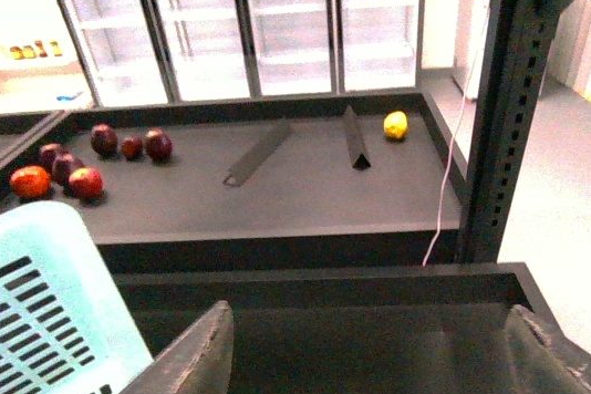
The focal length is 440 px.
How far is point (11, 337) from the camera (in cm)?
35.9
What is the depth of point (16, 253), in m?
0.319
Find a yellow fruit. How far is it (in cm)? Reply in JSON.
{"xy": [395, 123], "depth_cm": 124.1}
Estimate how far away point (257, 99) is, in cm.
139.8
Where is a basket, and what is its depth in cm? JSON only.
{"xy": [37, 328], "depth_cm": 36.0}
